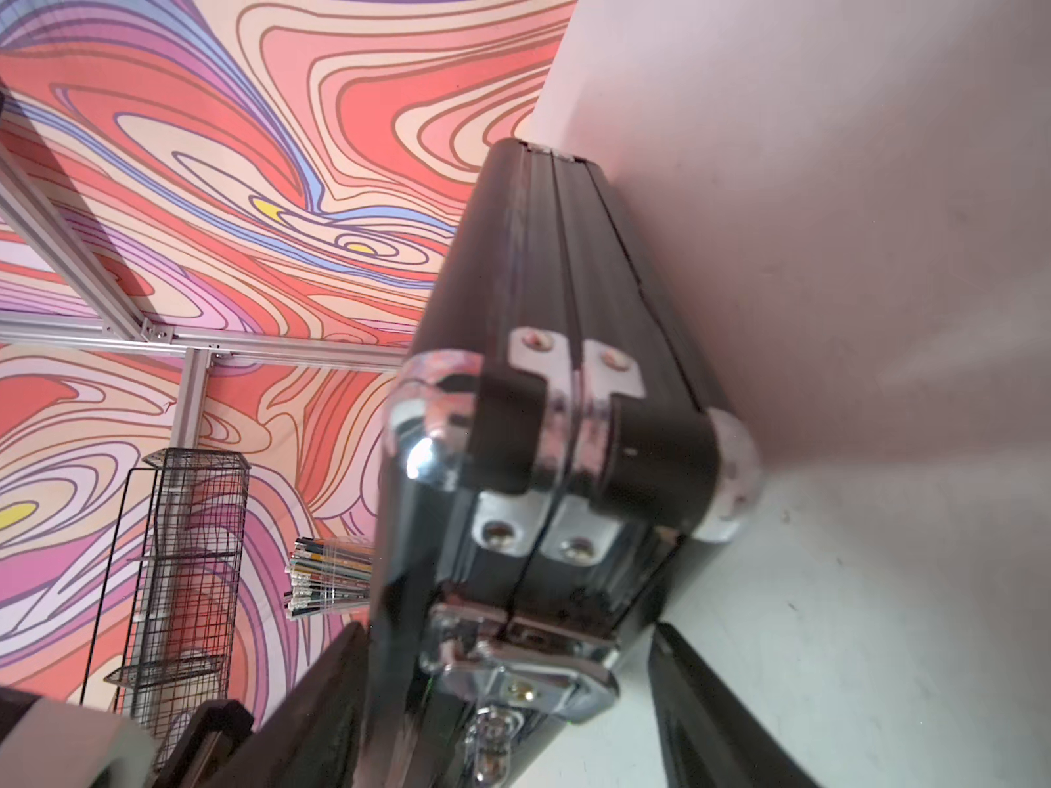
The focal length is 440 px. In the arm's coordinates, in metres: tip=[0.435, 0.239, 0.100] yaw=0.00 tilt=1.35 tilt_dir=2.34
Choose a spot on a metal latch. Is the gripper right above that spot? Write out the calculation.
Metal latch: at (510, 664)
Spot straight below the gripper: (511, 646)
Gap right in the picture ≈ 0.009 m
Gap up in the picture ≈ -0.001 m
Picture right, in the arm's axes = (cos(yaw), sin(yaw)) = (cos(0.00), sin(0.00)) = (1.000, 0.000)
Picture up, in the arm's axes = (-sin(yaw), cos(yaw)) = (0.000, 1.000)
Move = gap right · picture right + gap up · picture up = 0.009 · (1.000, 0.000) + (-0.001) · (0.000, 1.000) = (0.009, -0.001) m
Target = tip + move = (0.435, 0.239) + (0.009, -0.001) = (0.444, 0.238) m
Distance to move = √(0.009² + (-0.001)²) = 0.009 m
Lined up (within 0.02 m)? 0.009 < 0.02, so yes
